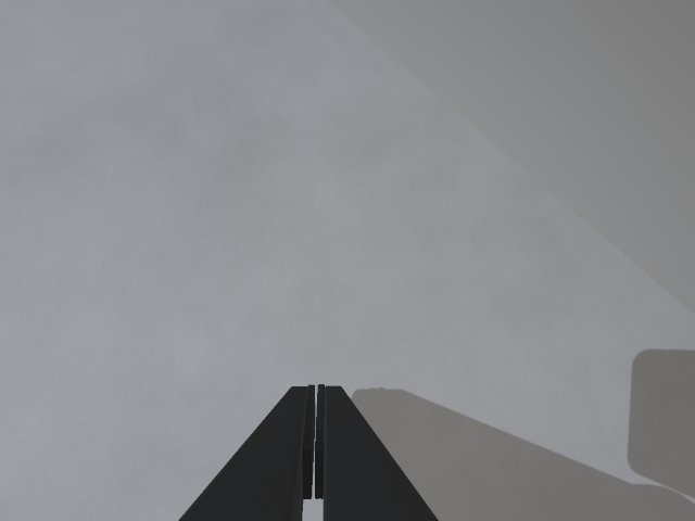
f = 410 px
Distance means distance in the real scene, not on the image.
range the spot at (96,328) to the spot at (287,255) = 2.5 inches
the spot at (287,255) range from camera = 5.8 inches
the spot at (136,274) camera distance = 5.4 inches
viewer distance to the spot at (68,2) = 6.6 inches
distance the spot at (136,274) to the spot at (68,2) = 4.8 inches
